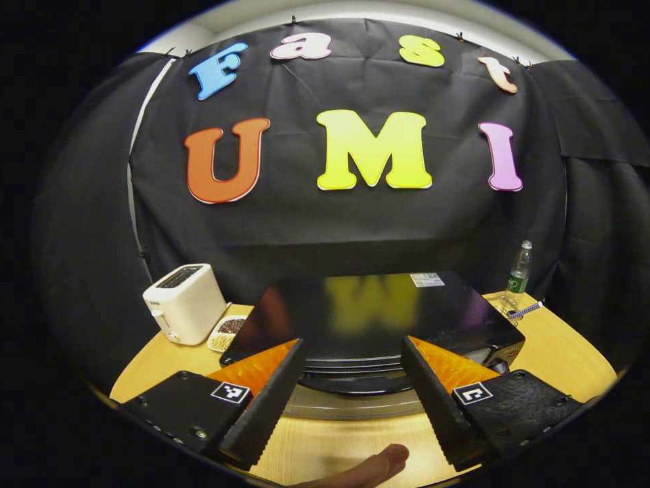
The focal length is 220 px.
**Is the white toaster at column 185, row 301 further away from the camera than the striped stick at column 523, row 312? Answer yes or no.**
yes

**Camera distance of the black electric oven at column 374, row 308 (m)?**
0.238 metres

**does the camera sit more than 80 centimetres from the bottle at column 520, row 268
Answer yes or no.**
no

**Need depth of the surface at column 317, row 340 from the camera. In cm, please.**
19.0 centimetres

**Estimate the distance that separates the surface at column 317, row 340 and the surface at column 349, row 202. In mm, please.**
436 millimetres

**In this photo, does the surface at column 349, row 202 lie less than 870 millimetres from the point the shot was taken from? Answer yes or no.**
yes

